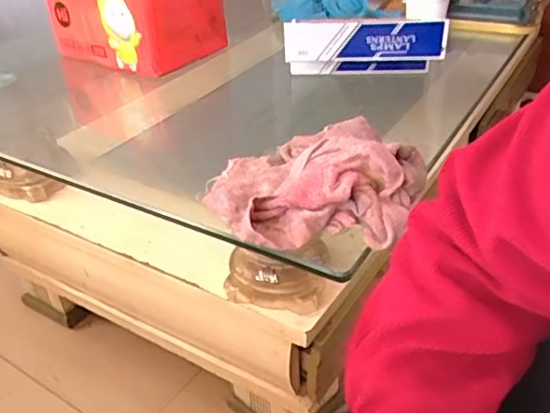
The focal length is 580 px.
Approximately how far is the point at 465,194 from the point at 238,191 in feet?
0.776

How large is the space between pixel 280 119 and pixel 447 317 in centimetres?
82.1

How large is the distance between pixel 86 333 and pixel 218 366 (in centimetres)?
34.3

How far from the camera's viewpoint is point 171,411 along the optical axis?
0.889 metres

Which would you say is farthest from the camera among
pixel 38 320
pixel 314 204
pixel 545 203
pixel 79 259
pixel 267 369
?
pixel 38 320

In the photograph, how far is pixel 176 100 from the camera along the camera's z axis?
4.390 feet

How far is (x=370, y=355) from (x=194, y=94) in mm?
1116

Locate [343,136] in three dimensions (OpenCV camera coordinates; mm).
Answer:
(64, -65, 546)

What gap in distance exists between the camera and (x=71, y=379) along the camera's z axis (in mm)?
935

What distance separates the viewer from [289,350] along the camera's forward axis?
2.301ft

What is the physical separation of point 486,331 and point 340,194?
180mm

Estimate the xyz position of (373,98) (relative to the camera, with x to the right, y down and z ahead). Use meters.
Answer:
(0.197, -0.215, 1.158)

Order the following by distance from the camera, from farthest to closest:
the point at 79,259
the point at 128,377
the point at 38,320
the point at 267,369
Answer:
the point at 38,320
the point at 128,377
the point at 79,259
the point at 267,369

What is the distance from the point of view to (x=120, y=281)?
0.831 meters

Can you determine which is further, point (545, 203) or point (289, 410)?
point (289, 410)

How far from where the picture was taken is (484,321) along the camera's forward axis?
359 mm

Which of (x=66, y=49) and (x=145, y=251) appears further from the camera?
(x=66, y=49)

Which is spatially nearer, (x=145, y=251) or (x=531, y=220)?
(x=531, y=220)

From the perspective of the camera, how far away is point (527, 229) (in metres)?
0.301

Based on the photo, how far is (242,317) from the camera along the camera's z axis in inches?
28.24

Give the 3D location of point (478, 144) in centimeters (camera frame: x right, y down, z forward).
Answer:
(12.7, -3.9, 36.5)

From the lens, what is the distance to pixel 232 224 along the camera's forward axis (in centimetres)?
52.9

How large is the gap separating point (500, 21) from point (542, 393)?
658 mm
